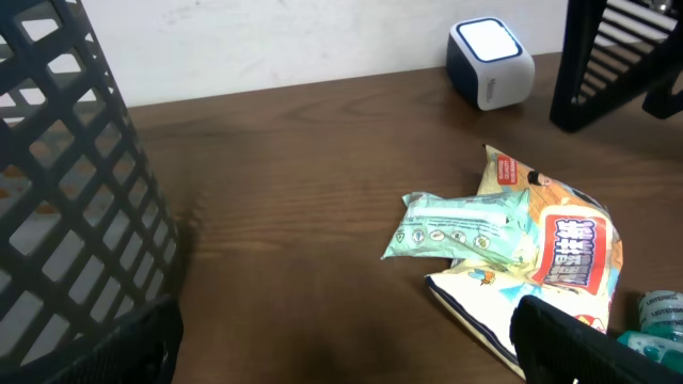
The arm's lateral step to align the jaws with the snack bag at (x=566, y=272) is 16.6 centimetres to the right.
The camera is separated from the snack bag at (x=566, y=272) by 25.7 centimetres.
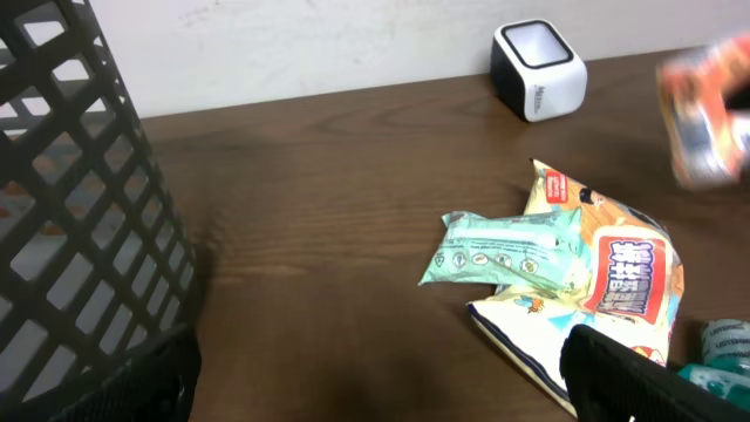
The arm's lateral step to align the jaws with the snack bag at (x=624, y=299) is 16.8 centimetres to the right.
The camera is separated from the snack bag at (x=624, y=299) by 25.6 centimetres.
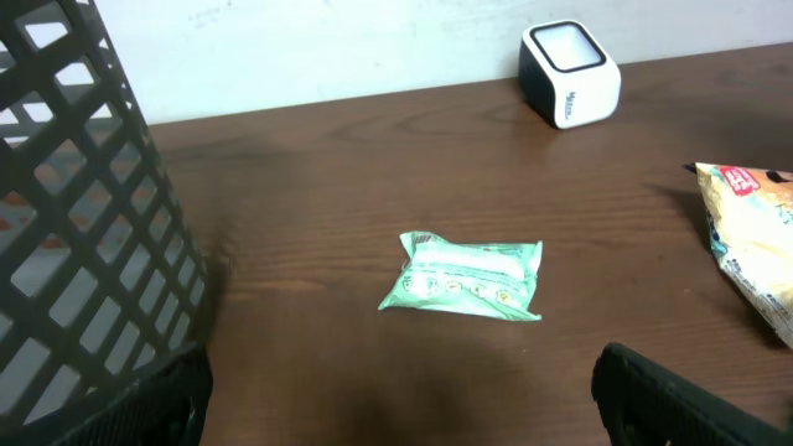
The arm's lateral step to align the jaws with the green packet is 5.5 centimetres to the right.
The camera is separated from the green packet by 31.9 centimetres.
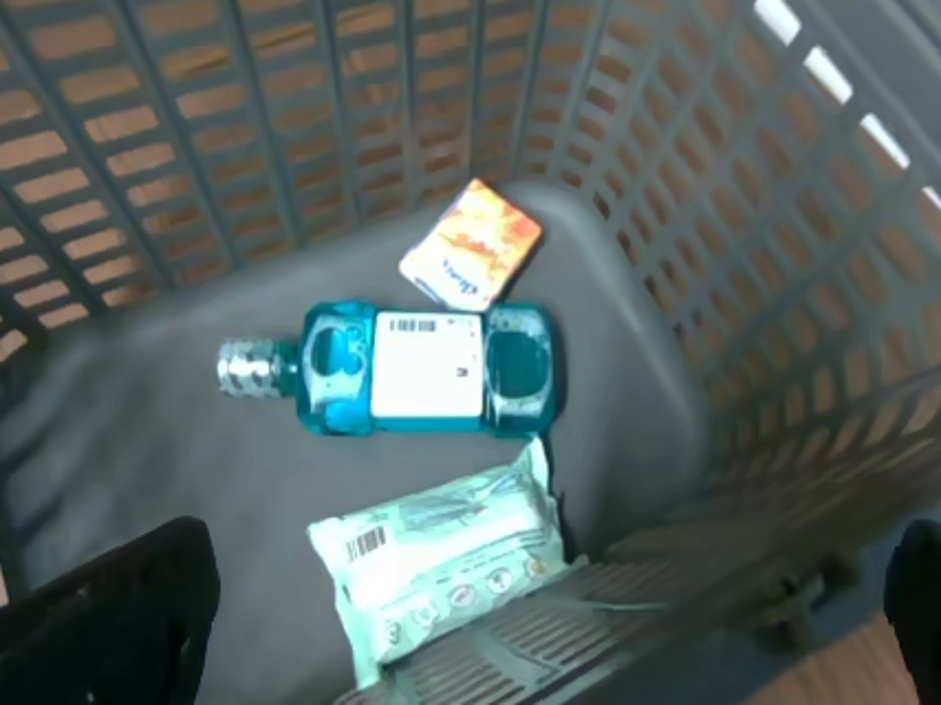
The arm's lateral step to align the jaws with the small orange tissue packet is 5.0 centimetres to the left.
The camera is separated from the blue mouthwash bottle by 37.4 centimetres.
